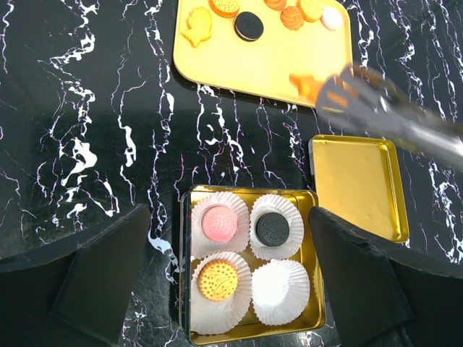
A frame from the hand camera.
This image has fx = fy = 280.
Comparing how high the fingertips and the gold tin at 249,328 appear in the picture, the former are higher.
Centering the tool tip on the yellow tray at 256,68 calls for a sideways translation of 37 millimeters to the right.
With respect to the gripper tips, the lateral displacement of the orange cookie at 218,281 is 16 millimeters to the left.
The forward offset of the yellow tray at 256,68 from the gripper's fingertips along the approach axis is 327 millimeters.
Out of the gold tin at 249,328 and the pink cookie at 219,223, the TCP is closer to the pink cookie.
